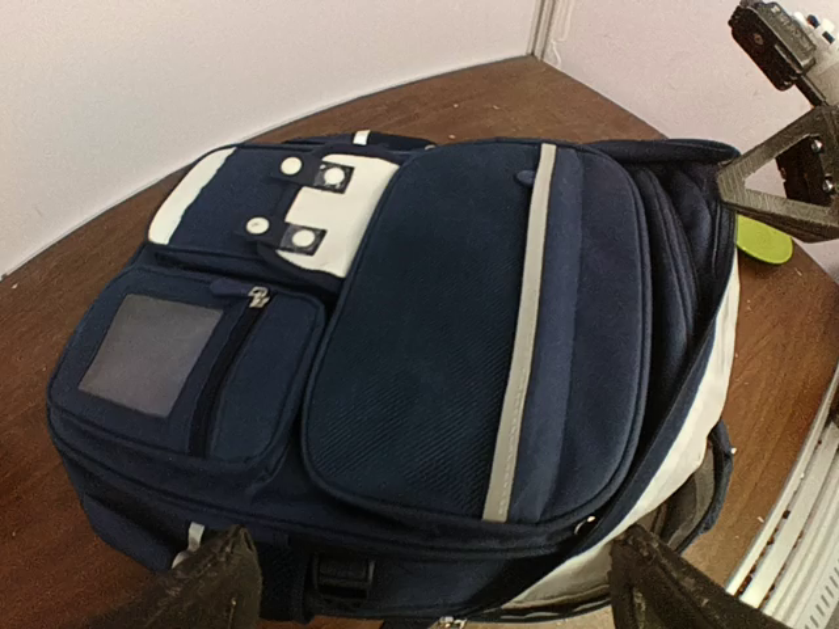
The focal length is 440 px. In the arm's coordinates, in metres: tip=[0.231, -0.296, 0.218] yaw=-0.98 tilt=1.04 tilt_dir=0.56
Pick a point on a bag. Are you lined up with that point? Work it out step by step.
Bag: pixel (412, 359)
Going straight down, the gripper lands at: (420, 577)
Error right in the picture ≈ -0.007 m
Error up in the picture ≈ 0.099 m
Picture right, in the arm's axes = (cos(yaw), sin(yaw)) = (cos(-0.98), sin(-0.98)) = (0.557, -0.830)
Picture up, in the arm's axes = (-sin(yaw), cos(yaw)) = (0.830, 0.557)
Move = error right · picture right + error up · picture up = -0.007 · (0.557, -0.830) + 0.099 · (0.830, 0.557) = (0.078, 0.061) m
Goal = tip + move = (0.231, -0.296) + (0.078, 0.061) = (0.309, -0.235) m
Distance to move = √(0.078² + 0.061²) = 0.099 m
Lined up (within 0.02 m)? 0.099 ≥ 0.02, so no
